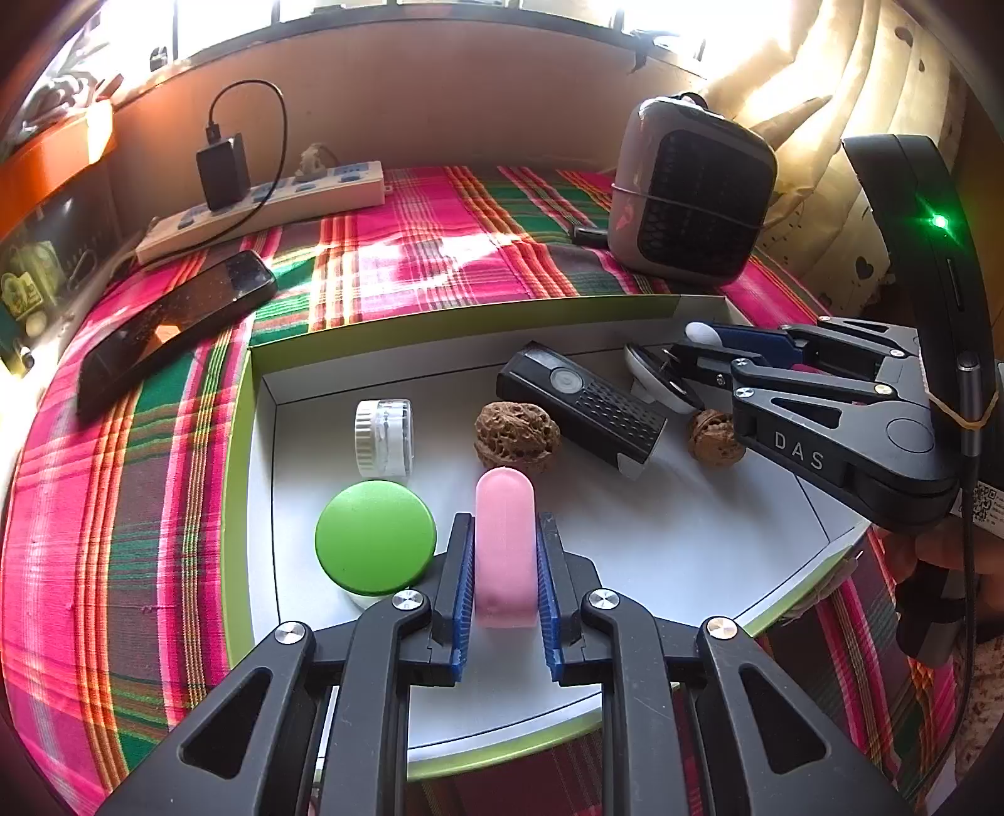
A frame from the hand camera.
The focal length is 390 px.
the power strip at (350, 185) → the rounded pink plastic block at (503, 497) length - 30.2 centimeters
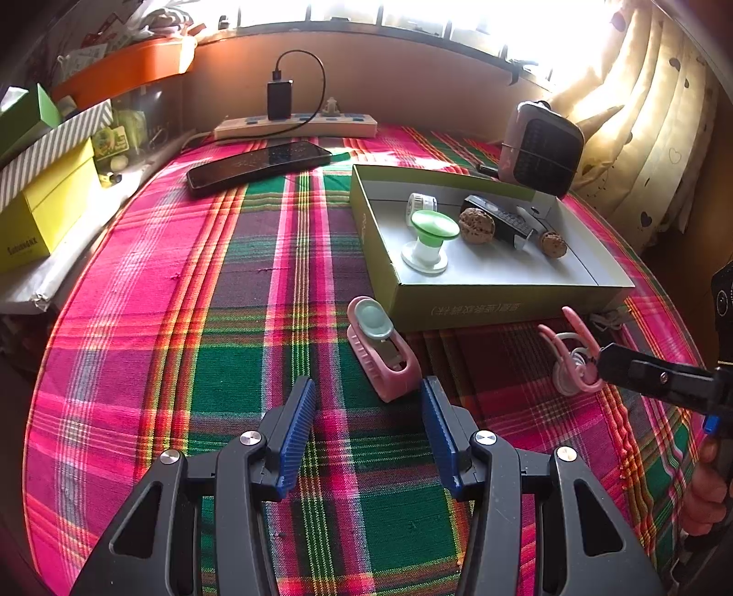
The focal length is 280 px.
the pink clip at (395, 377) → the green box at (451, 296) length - 4.9 centimeters
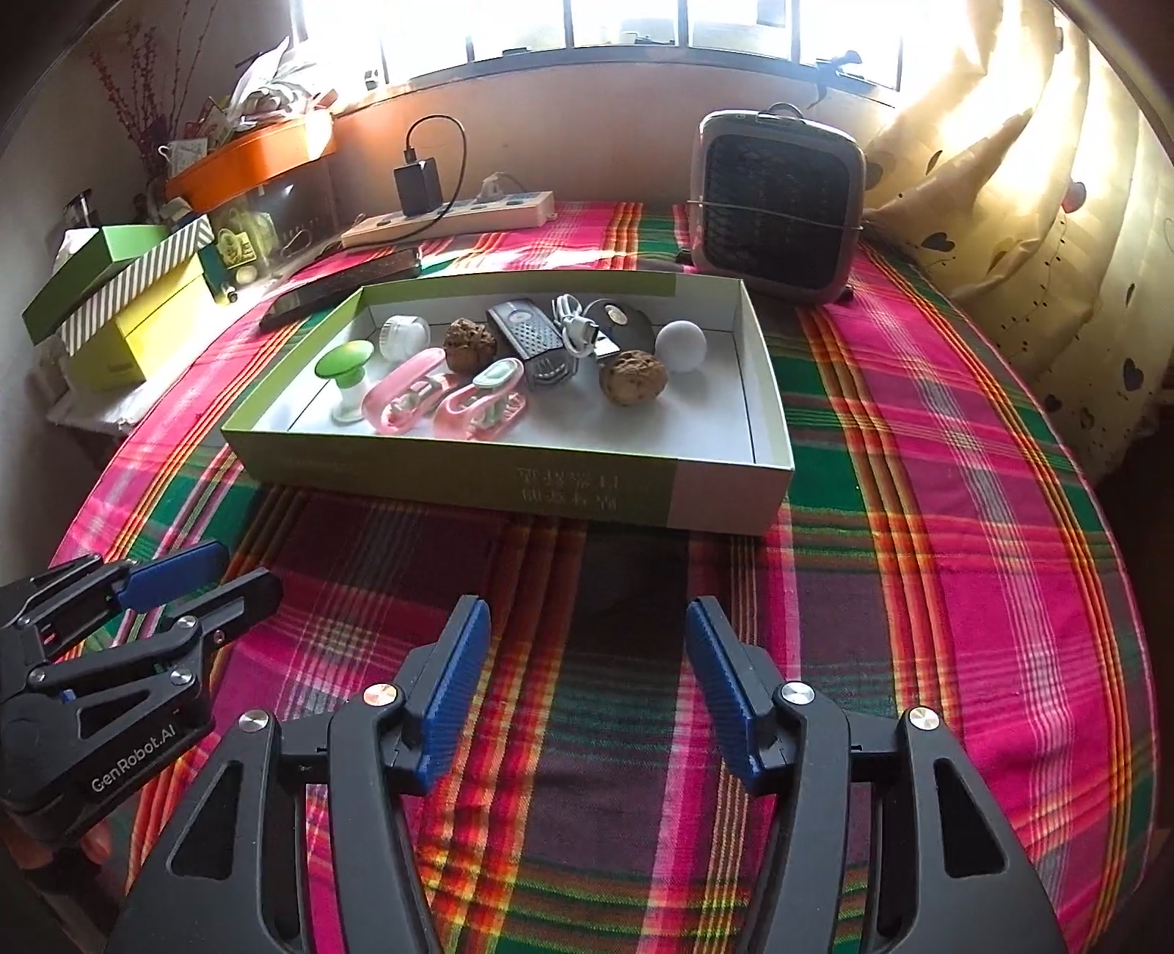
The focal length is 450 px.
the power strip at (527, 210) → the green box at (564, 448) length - 38.5 centimeters
